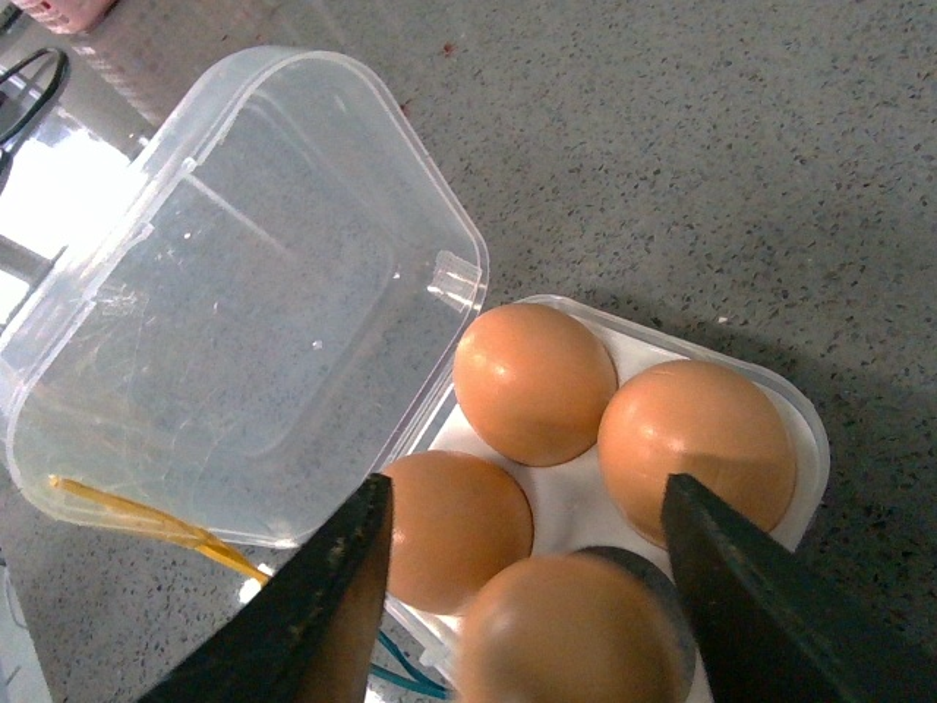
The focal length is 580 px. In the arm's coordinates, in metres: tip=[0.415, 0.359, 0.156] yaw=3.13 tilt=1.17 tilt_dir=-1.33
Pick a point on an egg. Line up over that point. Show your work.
Egg: pixel (570, 630)
Spot straight below the gripper: (607, 556)
Offset right in the image ≈ 0.008 m, ignoring height (the point only appears left of the landing spot because of the viewpoint)
Offset up in the image ≈ -0.023 m
Image right, in the arm's axes = (cos(yaw), sin(yaw)) = (cos(3.13), sin(3.13)) = (-1.000, 0.012)
Image up, in the arm's axes = (-sin(yaw), cos(yaw)) = (-0.012, -1.000)
Move = offset right × image right + offset up × image up = 0.008 × (-1.000, 0.012) + (-0.023) × (-0.012, -1.000) = (-0.008, 0.023) m
Target = tip + move = (0.415, 0.359) + (-0.008, 0.023) = (0.407, 0.382) m
Distance to move = √((-0.008)² + 0.023²) = 0.024 m
Lined up before moving (within 0.02 m)? 0.024 ≥ 0.02, so no
